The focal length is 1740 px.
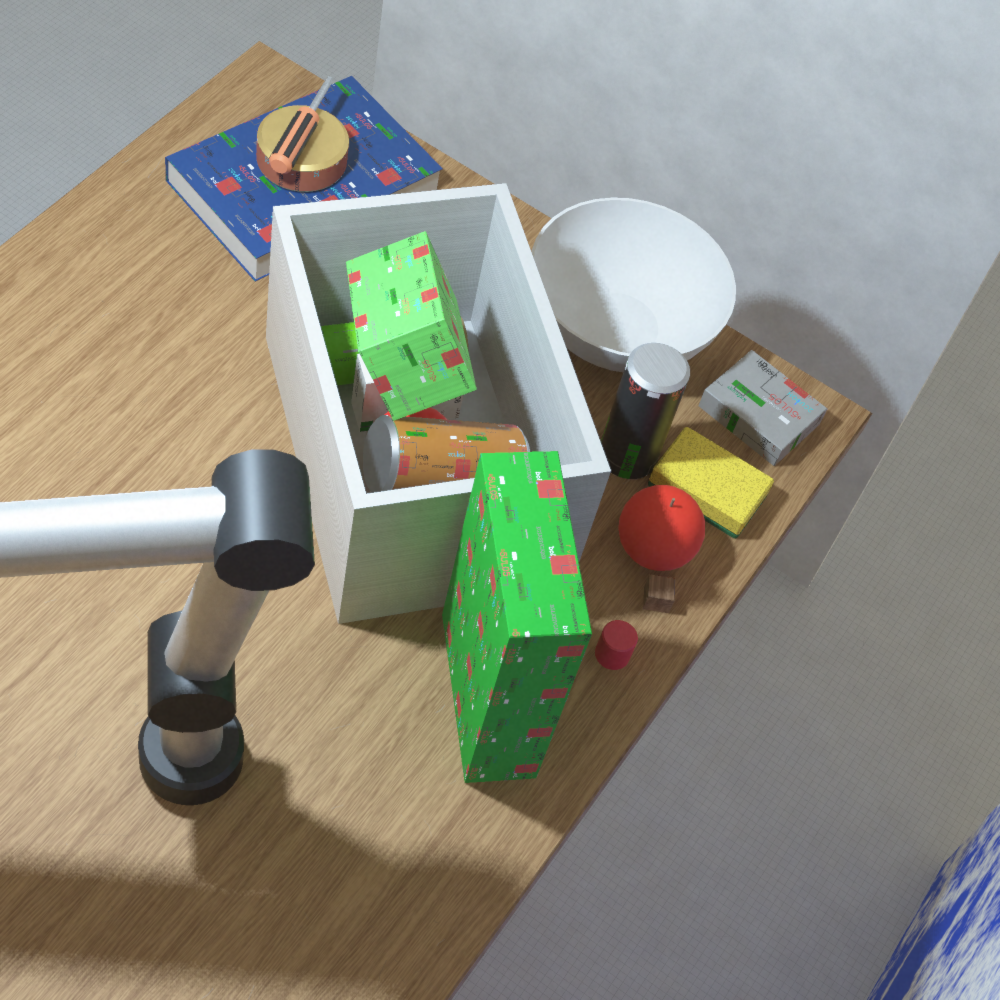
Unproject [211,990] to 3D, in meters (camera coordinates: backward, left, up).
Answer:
(-1.230, 0.204, -0.347)

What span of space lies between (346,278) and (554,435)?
0.245 metres

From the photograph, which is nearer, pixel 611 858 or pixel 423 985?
pixel 423 985

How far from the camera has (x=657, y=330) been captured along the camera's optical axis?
162.7 cm

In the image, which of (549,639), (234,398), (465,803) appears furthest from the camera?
(234,398)

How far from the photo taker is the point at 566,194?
202.6cm

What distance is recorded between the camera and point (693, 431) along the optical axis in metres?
1.537

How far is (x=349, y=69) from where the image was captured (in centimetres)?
266.5

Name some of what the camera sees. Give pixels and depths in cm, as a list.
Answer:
- can (314, 158): 159.8 cm
- box (409, 326): 131.0 cm

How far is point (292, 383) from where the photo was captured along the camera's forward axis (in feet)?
4.772

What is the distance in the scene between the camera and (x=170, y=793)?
4.219 ft

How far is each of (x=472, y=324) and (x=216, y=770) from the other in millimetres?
512

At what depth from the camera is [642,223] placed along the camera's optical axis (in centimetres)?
163.4

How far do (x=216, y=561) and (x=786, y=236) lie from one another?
101.8 cm

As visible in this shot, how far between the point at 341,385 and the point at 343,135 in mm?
252

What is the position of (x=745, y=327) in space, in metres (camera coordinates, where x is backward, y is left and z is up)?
(-2.001, -0.283, 0.199)

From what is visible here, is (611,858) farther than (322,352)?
Yes

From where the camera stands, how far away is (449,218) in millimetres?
1474
